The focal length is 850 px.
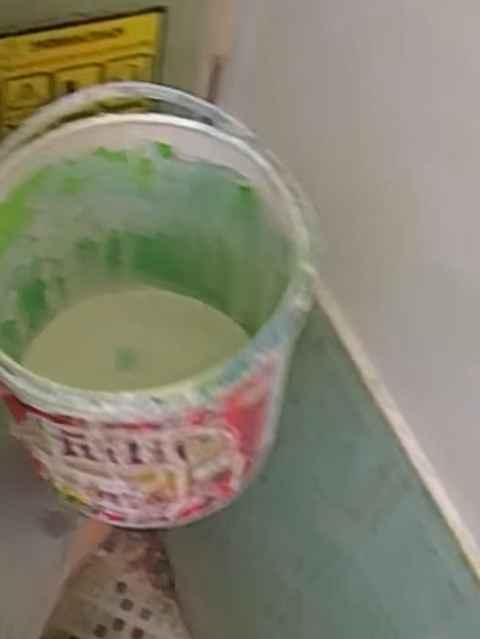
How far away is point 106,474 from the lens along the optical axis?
470mm

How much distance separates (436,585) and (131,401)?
0.70m

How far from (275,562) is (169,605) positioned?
1.02 m

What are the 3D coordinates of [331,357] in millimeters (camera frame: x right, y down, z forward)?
(103, 44, 1018)

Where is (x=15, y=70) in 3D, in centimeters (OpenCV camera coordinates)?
(-25.8, -28.4, 94.0)

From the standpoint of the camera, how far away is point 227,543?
2269mm

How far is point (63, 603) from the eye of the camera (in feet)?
7.55

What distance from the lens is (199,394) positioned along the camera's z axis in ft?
1.28

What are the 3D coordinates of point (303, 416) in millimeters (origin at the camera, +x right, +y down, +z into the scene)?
(80, 130, 1166)

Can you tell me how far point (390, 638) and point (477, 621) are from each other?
8.77 inches

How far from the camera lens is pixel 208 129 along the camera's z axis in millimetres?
483

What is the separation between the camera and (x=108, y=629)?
2.28 meters

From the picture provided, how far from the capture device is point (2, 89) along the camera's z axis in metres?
0.96

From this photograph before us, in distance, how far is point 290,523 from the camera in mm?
1305

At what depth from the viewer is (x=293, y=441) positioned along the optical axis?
1.20 metres

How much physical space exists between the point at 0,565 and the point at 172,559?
1928 mm

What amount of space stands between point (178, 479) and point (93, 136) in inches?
7.99
